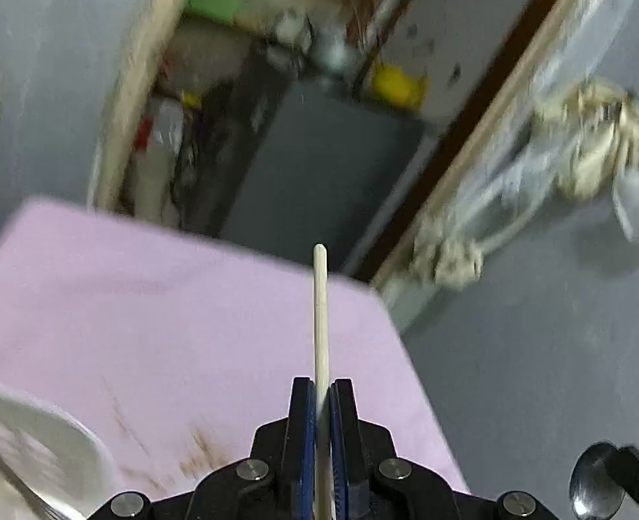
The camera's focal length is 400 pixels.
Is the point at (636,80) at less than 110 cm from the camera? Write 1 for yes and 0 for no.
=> 1
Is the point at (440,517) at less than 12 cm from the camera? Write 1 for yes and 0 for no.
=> 1
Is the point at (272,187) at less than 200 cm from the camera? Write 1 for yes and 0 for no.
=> 1
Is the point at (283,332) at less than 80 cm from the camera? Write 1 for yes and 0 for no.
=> 1
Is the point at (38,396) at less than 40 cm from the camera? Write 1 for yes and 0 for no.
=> 1
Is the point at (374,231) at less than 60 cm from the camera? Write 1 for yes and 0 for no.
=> 0
